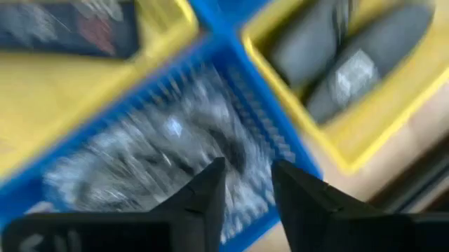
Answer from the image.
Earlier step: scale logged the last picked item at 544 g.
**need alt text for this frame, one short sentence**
Blurry view past black gripper fingers of blue and yellow containers holding assorted items.

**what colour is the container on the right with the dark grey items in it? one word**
Yellow

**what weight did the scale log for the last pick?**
The scale logged 544 g for the last picked item.

**Looking at the image, is the dark packet at (71, 29) situated on the gripper's left or right?**
left

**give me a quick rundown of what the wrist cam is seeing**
The view is blurry and looks down on several plastic containers, with a blue one in the middle holding a jumble of shiny, clear or greyish items. Yellow containers on either side hold dark items. Black gripper fingers show at the bottom edge.

**The dark packet at (71, 29): still ahead of the fingertips after they advance 5 inches in the direction they face?**
no

